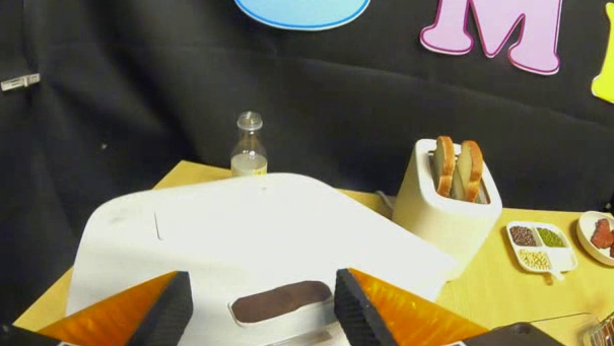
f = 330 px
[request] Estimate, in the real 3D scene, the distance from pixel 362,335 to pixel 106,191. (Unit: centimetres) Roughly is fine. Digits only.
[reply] 90
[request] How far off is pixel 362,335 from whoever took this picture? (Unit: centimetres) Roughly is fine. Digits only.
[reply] 12
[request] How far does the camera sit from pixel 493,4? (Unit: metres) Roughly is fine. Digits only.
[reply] 0.49
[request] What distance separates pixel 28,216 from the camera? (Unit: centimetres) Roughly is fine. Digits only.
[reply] 62
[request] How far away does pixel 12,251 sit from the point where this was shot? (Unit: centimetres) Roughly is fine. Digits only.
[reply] 57
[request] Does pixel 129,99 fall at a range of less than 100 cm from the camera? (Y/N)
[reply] Y
